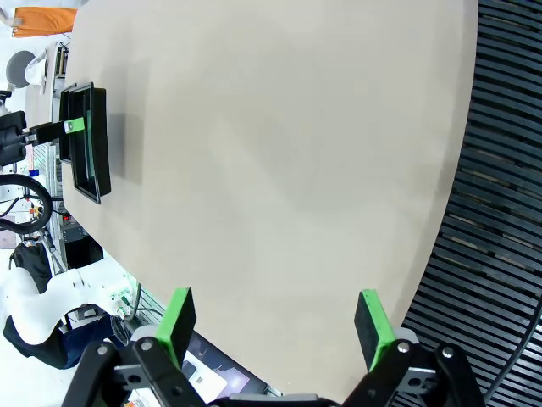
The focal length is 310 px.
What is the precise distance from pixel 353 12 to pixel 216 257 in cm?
30.5

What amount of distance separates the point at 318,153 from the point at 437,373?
205 millimetres

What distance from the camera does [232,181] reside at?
1.072ft

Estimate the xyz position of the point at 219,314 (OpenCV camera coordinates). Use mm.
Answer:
(-68, 136, 385)

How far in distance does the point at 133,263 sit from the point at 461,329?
0.520 metres

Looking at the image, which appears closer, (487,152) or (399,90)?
(487,152)

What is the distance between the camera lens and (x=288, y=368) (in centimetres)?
32.6

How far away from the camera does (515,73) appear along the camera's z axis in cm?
13.3

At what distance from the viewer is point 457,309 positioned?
0.187 meters

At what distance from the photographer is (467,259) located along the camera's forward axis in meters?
0.179

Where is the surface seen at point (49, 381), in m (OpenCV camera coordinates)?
(-1.668, 1.283, 1.577)

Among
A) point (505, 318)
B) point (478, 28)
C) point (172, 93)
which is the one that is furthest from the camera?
point (172, 93)

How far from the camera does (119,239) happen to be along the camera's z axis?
0.537 m

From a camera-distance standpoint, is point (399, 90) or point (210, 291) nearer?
point (399, 90)

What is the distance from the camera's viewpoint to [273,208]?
300mm

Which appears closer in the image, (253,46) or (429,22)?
(429,22)

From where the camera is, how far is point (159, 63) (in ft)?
1.235

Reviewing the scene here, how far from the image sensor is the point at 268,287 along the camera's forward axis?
1.057ft

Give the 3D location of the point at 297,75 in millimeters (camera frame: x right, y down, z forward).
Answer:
(25, -124, 256)

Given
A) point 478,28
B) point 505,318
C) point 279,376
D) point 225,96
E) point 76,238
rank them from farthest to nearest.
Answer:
point 76,238, point 279,376, point 225,96, point 505,318, point 478,28

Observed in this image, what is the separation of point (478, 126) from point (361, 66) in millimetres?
106

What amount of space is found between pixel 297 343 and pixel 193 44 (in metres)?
0.376

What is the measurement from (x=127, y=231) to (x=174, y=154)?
216mm
